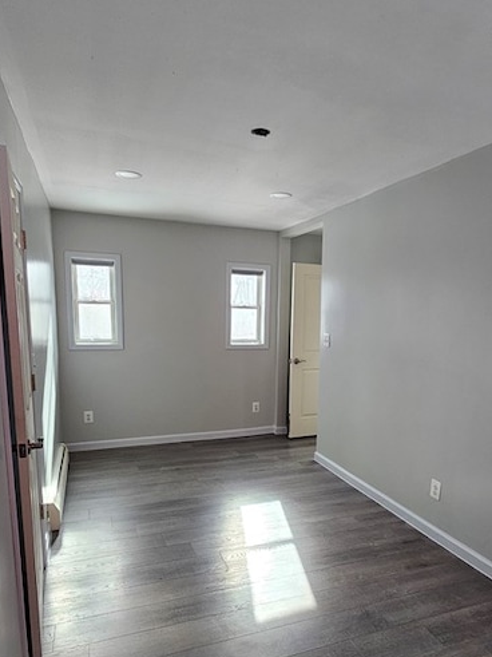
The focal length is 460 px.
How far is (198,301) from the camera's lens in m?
5.50

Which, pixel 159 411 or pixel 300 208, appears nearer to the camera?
pixel 300 208

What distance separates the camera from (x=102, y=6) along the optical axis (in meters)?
1.75

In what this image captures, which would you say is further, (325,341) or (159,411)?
(159,411)

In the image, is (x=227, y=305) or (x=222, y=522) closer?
(x=222, y=522)

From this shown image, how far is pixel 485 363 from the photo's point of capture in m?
2.66

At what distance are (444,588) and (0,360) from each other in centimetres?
251

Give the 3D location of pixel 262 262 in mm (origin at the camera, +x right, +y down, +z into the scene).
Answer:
(231, -734, 5755)

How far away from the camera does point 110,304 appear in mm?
5264

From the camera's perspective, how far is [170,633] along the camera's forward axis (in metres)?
2.07

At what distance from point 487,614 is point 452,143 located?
2.61 meters

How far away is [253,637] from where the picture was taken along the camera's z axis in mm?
2032

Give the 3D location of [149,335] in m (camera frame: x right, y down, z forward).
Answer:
(-1.06, 0.13, 5.34)

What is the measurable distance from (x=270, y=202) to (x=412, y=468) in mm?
2605

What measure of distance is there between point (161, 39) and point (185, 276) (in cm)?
358

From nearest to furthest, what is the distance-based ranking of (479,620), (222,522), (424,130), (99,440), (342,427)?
(479,620)
(424,130)
(222,522)
(342,427)
(99,440)

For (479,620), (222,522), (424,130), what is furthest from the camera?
(222,522)

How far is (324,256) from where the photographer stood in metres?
4.60

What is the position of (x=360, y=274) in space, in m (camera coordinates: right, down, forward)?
(1.00, -0.43, 4.02)

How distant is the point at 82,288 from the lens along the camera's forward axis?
5.20 metres

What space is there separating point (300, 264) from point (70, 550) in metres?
3.96

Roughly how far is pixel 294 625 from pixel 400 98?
8.39 feet

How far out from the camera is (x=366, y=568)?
8.59 ft
